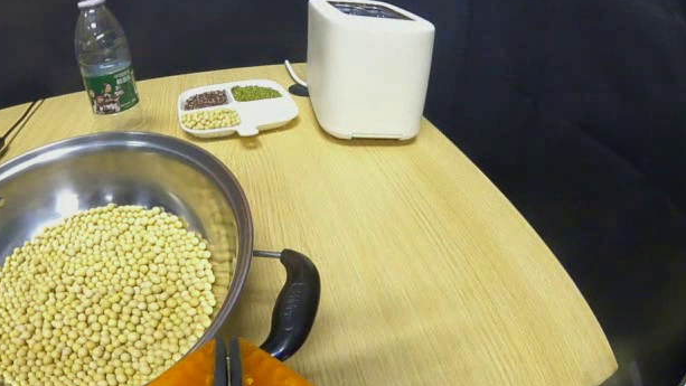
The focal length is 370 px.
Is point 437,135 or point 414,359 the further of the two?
point 437,135

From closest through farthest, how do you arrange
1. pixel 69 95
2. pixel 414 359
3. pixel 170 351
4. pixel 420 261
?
pixel 170 351 → pixel 414 359 → pixel 420 261 → pixel 69 95

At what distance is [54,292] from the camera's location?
18.7 centimetres

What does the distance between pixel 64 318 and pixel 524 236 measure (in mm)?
389

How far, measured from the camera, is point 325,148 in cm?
40.1

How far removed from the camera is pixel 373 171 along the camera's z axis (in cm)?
37.2

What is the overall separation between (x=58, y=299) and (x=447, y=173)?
1.259 ft

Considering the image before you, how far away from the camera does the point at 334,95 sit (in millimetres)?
376

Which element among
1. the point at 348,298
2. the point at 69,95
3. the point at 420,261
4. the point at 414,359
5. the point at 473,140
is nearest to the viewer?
the point at 414,359

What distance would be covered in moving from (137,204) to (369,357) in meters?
0.233

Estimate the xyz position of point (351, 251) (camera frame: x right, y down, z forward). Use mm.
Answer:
(9, 51, 280)

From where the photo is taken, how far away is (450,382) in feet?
0.639

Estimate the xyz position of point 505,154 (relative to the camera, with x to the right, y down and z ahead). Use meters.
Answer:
(0.384, -0.094, 0.767)

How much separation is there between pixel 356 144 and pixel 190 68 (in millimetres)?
448

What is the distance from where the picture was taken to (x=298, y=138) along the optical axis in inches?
16.29

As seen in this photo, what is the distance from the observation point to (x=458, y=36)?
750 mm

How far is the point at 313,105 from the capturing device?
43.9 cm

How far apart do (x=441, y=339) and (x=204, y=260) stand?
0.179 meters

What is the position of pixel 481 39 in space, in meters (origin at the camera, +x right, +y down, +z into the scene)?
(0.345, -0.374, 0.705)

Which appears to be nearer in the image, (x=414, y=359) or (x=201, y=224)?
(x=414, y=359)

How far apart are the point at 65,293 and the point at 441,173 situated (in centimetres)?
37.2

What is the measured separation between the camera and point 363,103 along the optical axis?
377 mm

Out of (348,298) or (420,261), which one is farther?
(420,261)
